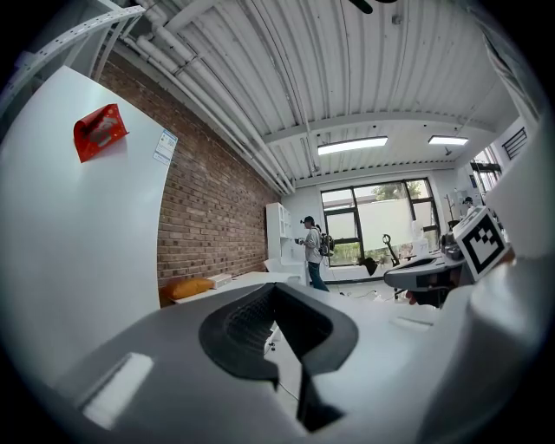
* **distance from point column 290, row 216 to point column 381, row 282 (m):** 2.80
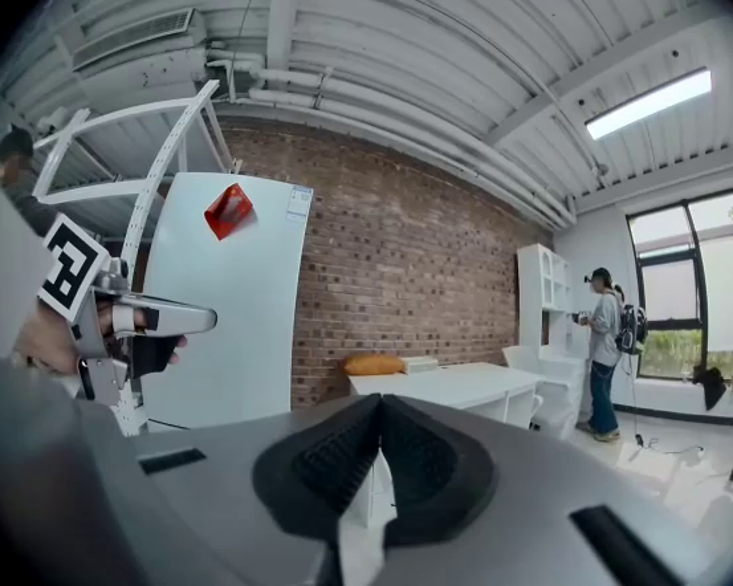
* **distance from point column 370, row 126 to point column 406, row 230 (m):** 0.84
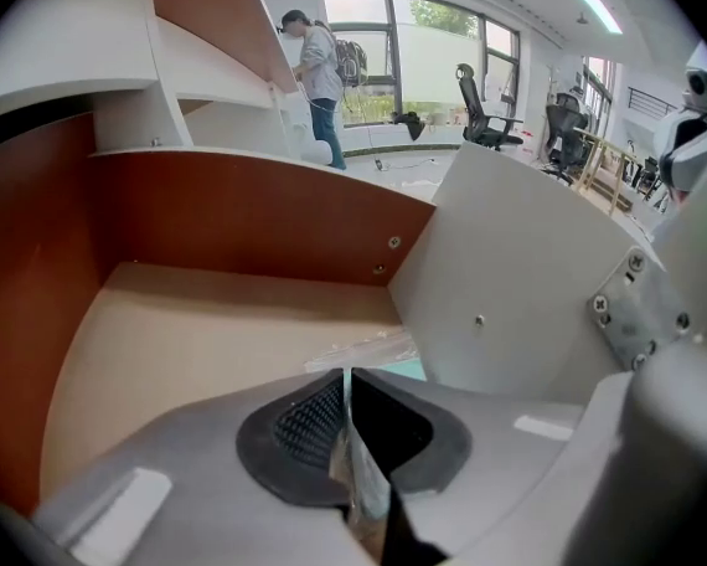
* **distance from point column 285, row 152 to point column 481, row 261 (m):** 0.62
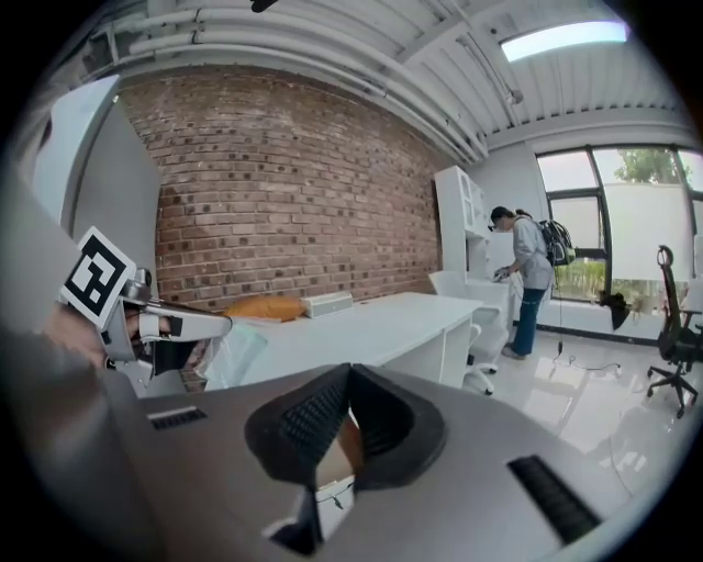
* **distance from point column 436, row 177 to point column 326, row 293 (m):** 1.61
